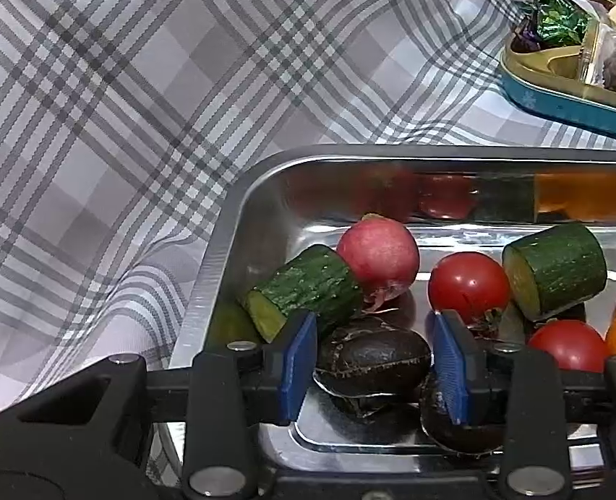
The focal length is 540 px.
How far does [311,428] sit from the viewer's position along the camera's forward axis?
20.0 centimetres

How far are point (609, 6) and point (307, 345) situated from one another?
41.2 centimetres

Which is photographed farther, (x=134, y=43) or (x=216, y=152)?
(x=216, y=152)

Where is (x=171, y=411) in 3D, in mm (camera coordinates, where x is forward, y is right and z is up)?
(98, -27, -31)

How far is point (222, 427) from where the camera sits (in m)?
0.077

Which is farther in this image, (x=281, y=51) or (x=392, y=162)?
(x=281, y=51)

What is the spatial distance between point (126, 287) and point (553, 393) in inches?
7.81

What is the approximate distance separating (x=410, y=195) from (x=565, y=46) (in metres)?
0.187

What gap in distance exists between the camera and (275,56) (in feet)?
0.959

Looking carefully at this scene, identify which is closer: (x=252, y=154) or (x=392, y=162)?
(x=392, y=162)

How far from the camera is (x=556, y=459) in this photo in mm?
63

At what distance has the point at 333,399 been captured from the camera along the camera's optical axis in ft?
0.656

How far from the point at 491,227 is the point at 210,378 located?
201mm

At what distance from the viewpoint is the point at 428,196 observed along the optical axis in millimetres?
259

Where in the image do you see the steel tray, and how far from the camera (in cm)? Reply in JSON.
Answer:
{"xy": [212, 275], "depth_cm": 21.4}

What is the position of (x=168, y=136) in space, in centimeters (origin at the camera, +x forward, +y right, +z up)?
(27.9, -7.6, 5.9)

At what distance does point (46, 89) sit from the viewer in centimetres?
22.2

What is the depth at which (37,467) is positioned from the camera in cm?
6.2
